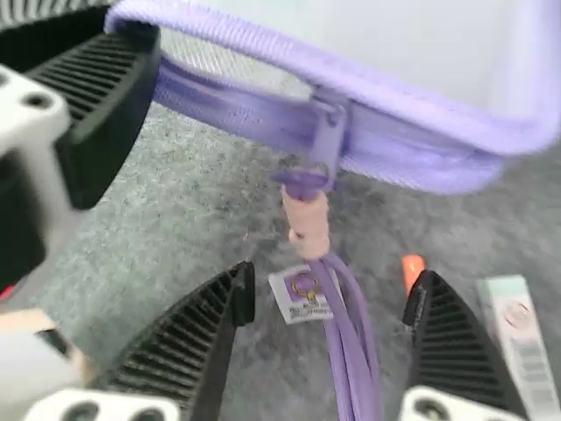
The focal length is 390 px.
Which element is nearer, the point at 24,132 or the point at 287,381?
the point at 24,132

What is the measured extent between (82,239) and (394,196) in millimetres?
166

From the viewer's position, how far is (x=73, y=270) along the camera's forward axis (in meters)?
0.21

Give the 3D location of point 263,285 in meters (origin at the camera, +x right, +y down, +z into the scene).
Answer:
(-0.013, 0.037, 0.195)

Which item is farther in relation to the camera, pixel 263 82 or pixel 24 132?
pixel 263 82

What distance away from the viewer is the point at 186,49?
23.1 cm

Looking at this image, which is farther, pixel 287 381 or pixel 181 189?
pixel 181 189

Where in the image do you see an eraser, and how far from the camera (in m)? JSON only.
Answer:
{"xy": [513, 322], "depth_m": 0.164}

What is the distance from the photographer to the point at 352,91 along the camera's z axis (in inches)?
3.85

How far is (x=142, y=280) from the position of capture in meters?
0.20

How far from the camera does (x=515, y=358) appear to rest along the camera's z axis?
161mm

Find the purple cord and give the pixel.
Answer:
(343, 338)

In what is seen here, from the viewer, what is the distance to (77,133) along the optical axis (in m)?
0.08

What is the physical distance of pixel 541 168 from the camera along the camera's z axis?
19.3 cm

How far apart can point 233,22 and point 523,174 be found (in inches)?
6.38

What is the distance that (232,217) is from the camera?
0.674ft

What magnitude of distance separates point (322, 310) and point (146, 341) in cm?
11.1

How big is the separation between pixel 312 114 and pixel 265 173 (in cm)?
9.8

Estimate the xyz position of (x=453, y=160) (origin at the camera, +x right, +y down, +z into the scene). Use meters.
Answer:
(0.043, -0.013, 0.103)
